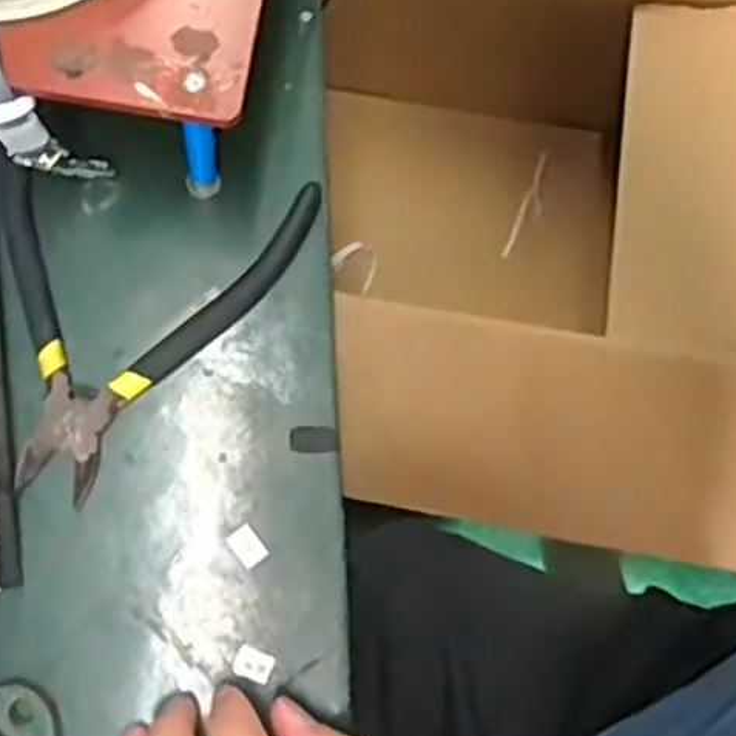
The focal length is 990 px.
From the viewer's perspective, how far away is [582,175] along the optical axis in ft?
3.989

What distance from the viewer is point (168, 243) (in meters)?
0.382

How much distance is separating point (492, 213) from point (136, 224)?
87.0cm

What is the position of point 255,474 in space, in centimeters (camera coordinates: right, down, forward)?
(-4.2, 3.9, 36.6)

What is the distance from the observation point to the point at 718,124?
0.900m

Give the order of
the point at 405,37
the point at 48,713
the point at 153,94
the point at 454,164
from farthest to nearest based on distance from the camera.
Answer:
the point at 454,164 > the point at 405,37 > the point at 48,713 > the point at 153,94

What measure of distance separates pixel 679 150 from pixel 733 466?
276 mm

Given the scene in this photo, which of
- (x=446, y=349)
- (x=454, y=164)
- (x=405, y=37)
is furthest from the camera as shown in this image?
(x=454, y=164)

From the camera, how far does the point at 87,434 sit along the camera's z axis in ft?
1.162

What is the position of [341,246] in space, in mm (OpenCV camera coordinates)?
(-33, -149, 1190)

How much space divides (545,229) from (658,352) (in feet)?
1.261

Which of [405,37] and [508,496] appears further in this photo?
[405,37]

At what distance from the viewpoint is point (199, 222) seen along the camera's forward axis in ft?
1.254

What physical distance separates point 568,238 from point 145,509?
944 millimetres

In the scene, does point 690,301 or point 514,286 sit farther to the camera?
point 514,286

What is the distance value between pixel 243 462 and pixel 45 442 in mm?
73

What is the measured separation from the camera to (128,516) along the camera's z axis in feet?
1.185

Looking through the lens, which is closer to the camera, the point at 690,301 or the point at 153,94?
the point at 153,94

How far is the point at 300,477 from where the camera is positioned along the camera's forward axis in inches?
14.53

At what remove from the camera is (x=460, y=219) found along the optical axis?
1204 millimetres

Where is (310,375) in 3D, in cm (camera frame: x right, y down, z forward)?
(-2.2, 0.2, 37.5)

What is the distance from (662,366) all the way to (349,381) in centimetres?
26.5

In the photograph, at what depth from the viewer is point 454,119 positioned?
1.168 meters
